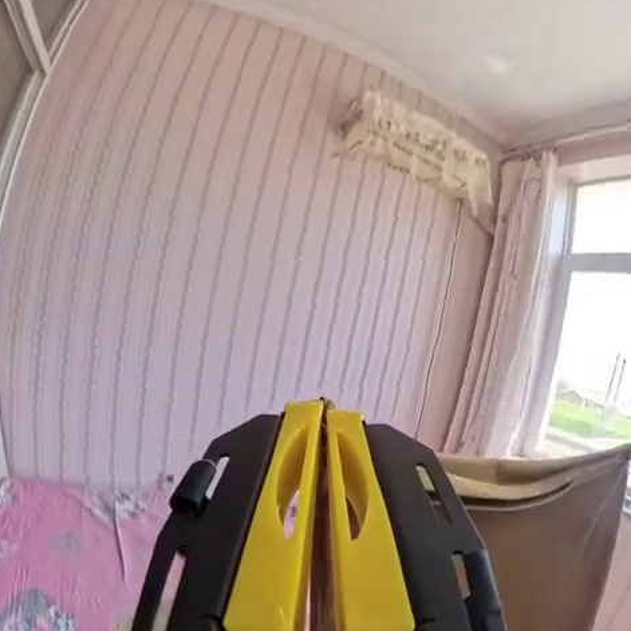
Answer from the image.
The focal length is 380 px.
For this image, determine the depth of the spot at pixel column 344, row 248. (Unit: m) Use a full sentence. The spot at pixel column 344, row 248 has a depth from the camera of 2.22 metres.
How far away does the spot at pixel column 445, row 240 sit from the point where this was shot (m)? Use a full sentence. From the look of it, the spot at pixel column 445, row 240 is 2.54 metres from the camera.
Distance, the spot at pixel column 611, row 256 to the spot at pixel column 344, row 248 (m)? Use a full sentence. The spot at pixel column 611, row 256 and the spot at pixel column 344, row 248 are 1.95 metres apart.
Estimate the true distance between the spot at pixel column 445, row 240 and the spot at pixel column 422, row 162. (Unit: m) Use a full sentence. Going straight from the spot at pixel column 445, row 240 to the spot at pixel column 422, row 162 covers 0.56 metres.
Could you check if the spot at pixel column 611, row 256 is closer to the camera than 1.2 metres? no
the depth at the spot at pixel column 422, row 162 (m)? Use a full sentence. From the viewpoint of this photo, the spot at pixel column 422, row 162 is 2.28 metres away.
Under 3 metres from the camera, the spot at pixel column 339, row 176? yes
